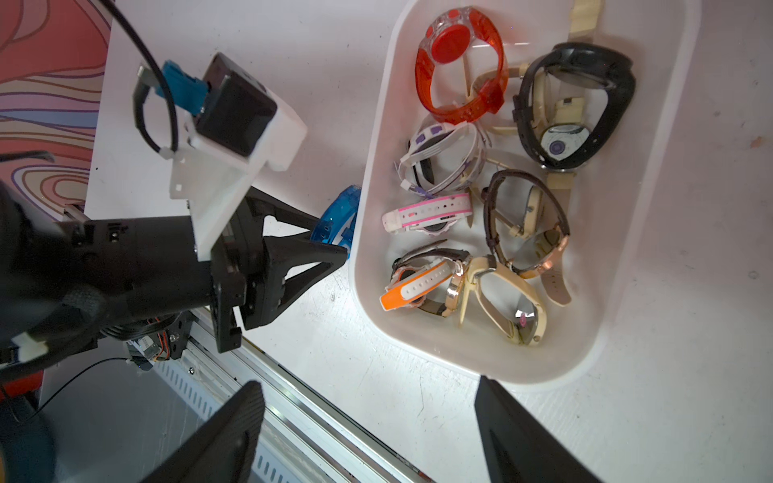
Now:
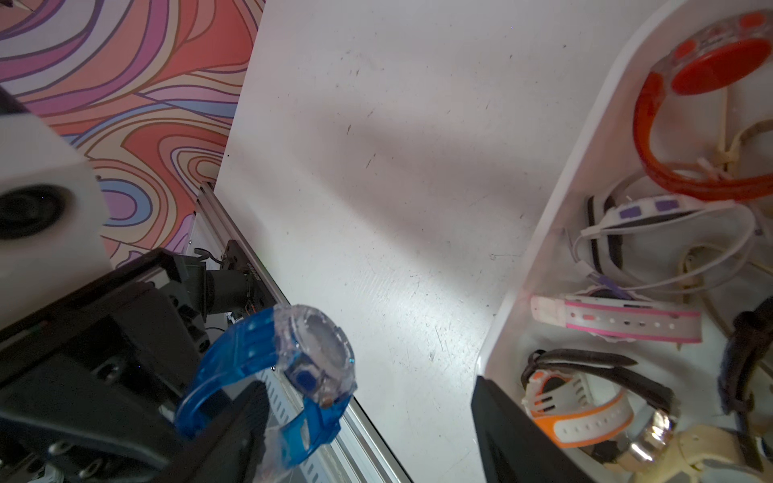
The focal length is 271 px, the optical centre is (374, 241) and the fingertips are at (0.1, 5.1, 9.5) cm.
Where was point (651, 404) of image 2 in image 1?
[453, 259]
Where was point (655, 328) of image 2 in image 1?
[445, 208]
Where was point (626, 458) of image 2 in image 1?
[448, 300]
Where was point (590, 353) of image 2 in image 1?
[424, 246]
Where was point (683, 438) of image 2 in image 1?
[467, 270]
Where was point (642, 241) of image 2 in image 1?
[442, 163]
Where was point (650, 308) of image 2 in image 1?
[441, 198]
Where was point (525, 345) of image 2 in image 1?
[391, 259]
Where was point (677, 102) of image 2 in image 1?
[442, 69]
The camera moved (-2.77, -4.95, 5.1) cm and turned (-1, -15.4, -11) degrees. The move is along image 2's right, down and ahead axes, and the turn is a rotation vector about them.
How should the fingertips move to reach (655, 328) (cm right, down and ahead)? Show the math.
Match in image 1: (445, 208)
Lens distortion: small
With the camera's turn undone = (445, 208) rotated by (1, 15.4, 11) degrees = (537, 222)
Shift in x = 537 − 655 = -118 px
Pixels from centre = 537 − 374 = 163 px
Depth = (focal length × move right − pixels from centre × move ahead) / shift = (271 × (-2.77) − 163 × 5.1) / (-118) = (-750.67 − 831.3) / (-118) = -1581.97 / (-118) = 13.4 cm
Right of the camera ≈ 13.9 cm
Down from the camera ≈ 4.0 cm
From the fingertips = (right, down, depth) − fingertips = (13.9, 4.0, 13.4) − (0.1, 5.1, 9.5) = (13.8, -1.1, 3.9) cm
Would closing now pinch that exact spot? no
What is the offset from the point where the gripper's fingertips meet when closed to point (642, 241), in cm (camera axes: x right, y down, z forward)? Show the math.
Match in image 1: (442, 163)
Lens distortion: small
With the camera's turn undone = (442, 163) rotated by (1, 15.4, 11) degrees = (544, 172)
Shift in x = 544 − 642 = -98 px
Pixels from centre = 544 − 374 = 170 px
Depth = (focal length × move right − pixels from centre × move ahead) / shift = (271 × (-2.77) − 170 × 5.1) / (-98) = (-750.67 − 867) / (-98) = -1617.67 / (-98) = 16.5 cm
Right of the camera = (x − centre x) × depth / focal length = (642 − 374) × 16.5 / 271 = 16.3 cm
Down from the camera = (y − centre y) × depth / focal length = (241 − 241) × 16.5 / 271 = 0.0 cm
From the fingertips = (right, down, depth) − fingertips = (16.3, 0.0, 16.5) − (0.1, 5.1, 9.5) = (16.2, -5.1, 7.0) cm
Would closing now pinch that exact spot? no
